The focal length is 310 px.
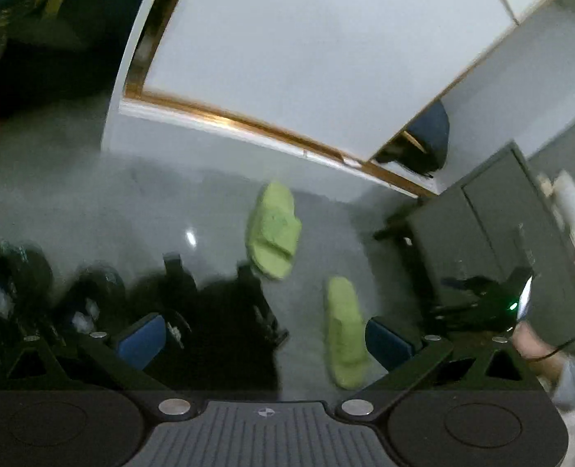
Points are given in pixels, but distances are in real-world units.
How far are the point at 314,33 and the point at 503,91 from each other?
2.903 ft

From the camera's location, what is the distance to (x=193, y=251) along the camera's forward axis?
1.680 feet

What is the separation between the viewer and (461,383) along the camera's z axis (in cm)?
6.4

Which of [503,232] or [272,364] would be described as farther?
[503,232]

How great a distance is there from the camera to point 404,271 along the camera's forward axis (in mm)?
865

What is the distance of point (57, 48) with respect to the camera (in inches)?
13.70

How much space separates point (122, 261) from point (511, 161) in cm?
80.1

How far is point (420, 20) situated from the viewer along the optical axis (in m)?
0.420

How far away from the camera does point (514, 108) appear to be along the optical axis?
81.7cm

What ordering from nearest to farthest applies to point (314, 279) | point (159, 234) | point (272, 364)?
point (272, 364) → point (159, 234) → point (314, 279)

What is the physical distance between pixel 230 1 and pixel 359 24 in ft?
0.717

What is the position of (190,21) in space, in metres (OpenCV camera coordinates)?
(-0.141, -0.329, 0.371)

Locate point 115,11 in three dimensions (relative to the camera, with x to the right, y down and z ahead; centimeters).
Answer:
(-31.5, -43.2, 39.9)

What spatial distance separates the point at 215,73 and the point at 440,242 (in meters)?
0.610

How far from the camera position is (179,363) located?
32.5 cm

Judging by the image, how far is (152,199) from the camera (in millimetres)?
516

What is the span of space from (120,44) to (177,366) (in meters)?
0.598

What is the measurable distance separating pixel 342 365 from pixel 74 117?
743 mm

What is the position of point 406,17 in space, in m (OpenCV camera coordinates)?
(0.216, -0.385, 0.414)

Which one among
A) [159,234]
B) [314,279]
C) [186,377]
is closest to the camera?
[186,377]

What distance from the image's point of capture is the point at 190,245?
0.514 metres

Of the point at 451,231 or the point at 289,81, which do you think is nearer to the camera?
the point at 289,81
